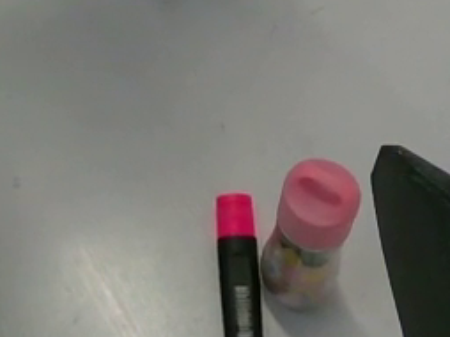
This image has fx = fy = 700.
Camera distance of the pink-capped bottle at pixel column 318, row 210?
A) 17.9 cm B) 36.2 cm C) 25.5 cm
B) 36.2 cm
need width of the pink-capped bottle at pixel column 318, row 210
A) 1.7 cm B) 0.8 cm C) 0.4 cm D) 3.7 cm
D) 3.7 cm
